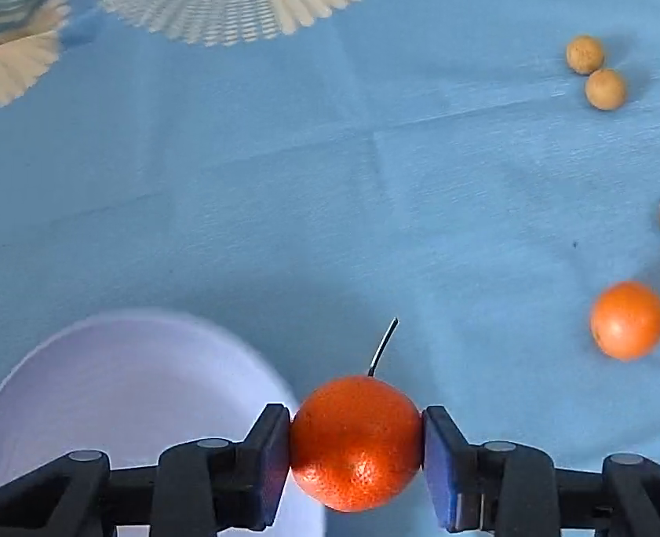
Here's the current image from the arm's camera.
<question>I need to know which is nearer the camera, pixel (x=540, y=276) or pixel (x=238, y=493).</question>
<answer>pixel (x=238, y=493)</answer>
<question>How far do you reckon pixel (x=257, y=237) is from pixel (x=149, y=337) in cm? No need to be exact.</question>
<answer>8</answer>
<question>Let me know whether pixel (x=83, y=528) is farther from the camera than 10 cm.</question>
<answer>nope</answer>
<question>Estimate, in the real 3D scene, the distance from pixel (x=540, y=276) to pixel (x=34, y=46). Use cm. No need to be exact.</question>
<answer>43</answer>
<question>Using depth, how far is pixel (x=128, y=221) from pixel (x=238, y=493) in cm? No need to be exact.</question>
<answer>27</answer>
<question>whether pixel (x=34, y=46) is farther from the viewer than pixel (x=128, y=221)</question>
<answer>yep</answer>
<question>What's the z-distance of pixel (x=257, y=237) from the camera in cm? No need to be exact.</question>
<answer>32</answer>
